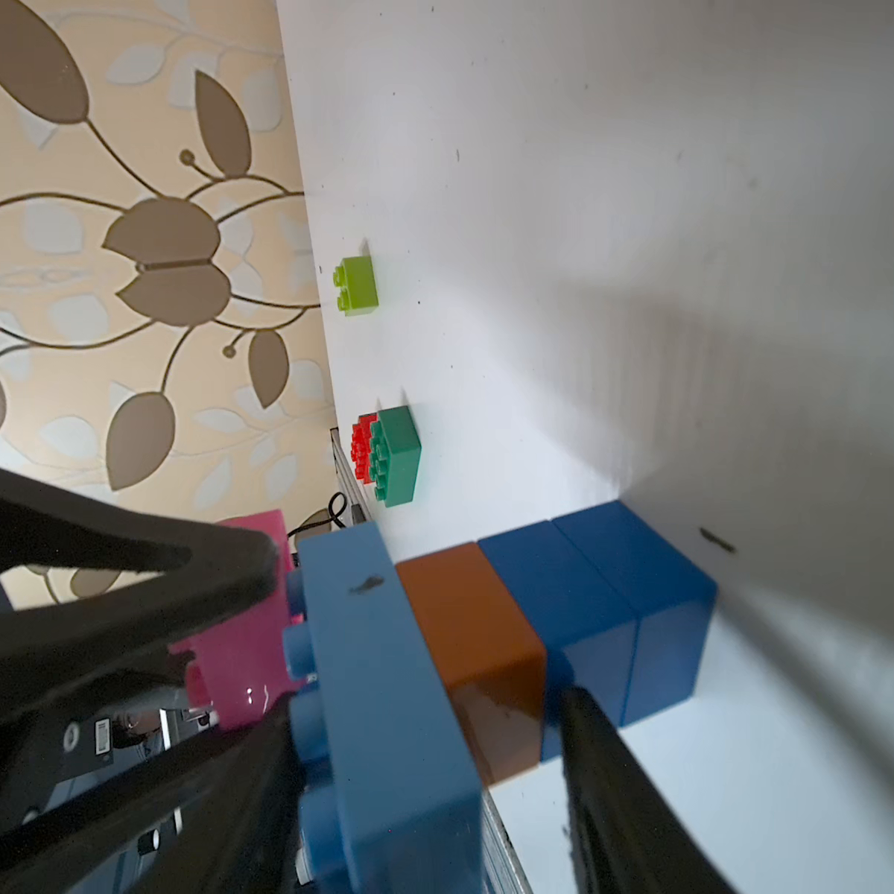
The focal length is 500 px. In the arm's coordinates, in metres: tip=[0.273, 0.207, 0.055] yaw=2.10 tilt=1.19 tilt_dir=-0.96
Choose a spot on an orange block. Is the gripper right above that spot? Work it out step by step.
Orange block: pixel (488, 653)
Spot straight below the gripper: (656, 632)
Offset right in the picture ≈ 0.006 m, ignoring height (the point only appears left of the landing spot because of the viewpoint)
Offset up in the picture ≈ 0.023 m, ignoring height (the point only appears below the landing spot because of the viewpoint)
Picture right, in the arm's axes = (cos(yaw), sin(yaw)) = (cos(2.10), sin(2.10)) = (-0.505, 0.863)
Picture up, in the arm's axes = (-sin(yaw), cos(yaw)) = (-0.863, -0.505)
Move = offset right × picture right + offset up × picture up = 0.006 × (-0.505, 0.863) + 0.023 × (-0.863, -0.505) = (-0.023, -0.006) m
Target = tip + move = (0.273, 0.207) + (-0.023, -0.006) = (0.250, 0.201) m
Length of the move = √((-0.023)² + (-0.006)²) = 0.024 m
Lined up (within 0.02 m)? 0.024 ≥ 0.02, so no
